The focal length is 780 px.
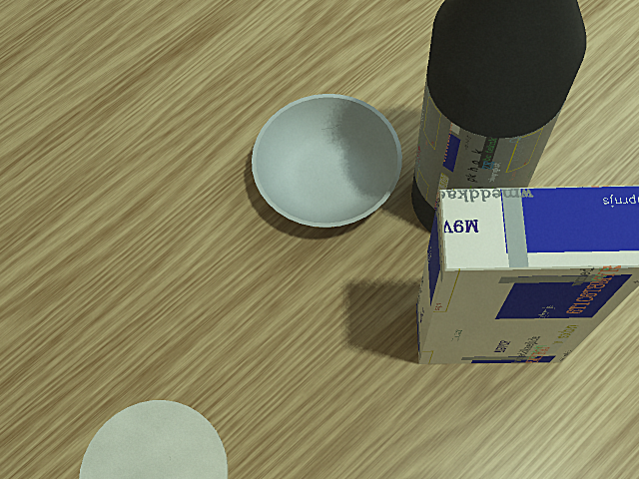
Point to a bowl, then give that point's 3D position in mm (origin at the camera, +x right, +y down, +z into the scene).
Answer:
(326, 160), at (6, -58, 571)

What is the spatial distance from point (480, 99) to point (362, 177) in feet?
0.635

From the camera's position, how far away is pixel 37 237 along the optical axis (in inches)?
22.22

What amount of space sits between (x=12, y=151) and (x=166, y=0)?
17.5 cm

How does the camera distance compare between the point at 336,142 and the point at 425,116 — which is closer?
the point at 425,116

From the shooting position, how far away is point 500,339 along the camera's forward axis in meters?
0.456

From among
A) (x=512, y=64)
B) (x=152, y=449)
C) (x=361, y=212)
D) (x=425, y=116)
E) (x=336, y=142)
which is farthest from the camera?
(x=336, y=142)

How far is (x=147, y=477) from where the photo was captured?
1.614 feet

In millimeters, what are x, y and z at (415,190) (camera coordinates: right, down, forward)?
(66, -34, 530)

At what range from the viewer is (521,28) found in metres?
0.346

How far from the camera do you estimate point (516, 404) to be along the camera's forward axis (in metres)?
0.501

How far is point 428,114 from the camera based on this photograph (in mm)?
433

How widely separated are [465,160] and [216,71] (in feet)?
0.837

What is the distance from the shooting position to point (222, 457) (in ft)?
1.621

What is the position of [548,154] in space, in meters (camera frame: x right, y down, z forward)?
(0.167, -0.062, 0.568)

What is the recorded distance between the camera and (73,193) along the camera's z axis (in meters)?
0.576

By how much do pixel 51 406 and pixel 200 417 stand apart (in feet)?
0.332

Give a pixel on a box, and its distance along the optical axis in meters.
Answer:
(528, 270), 0.347 meters

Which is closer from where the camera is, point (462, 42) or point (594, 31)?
point (462, 42)
